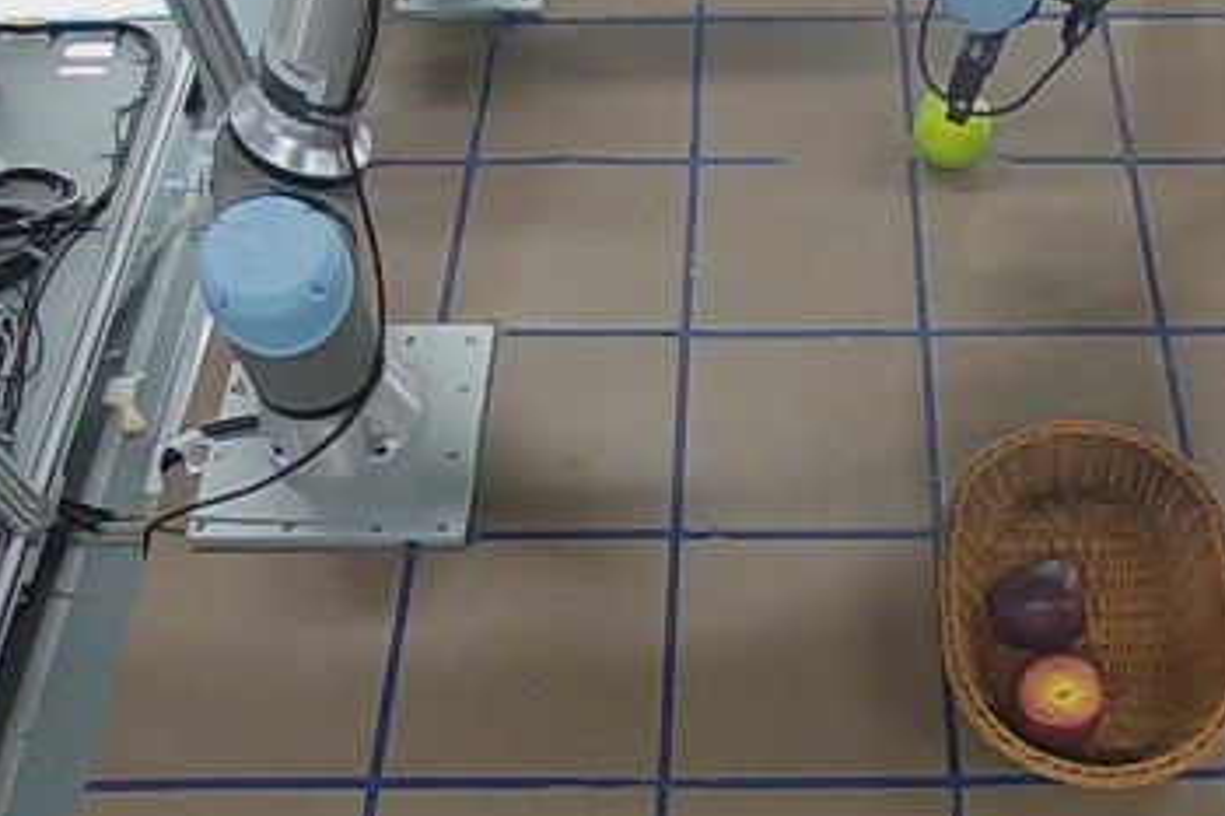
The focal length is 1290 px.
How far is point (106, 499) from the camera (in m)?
2.148
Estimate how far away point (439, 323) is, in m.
1.290
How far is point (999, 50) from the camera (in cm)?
117.3
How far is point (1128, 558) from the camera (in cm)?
114.1
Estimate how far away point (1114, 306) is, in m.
1.314
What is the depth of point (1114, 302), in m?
1.315
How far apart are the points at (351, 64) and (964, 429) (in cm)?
61.4
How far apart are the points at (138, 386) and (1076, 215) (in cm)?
171.3
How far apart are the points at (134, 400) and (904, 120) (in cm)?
152.3
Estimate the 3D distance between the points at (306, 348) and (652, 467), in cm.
32.2
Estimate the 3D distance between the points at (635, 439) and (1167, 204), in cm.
63.0
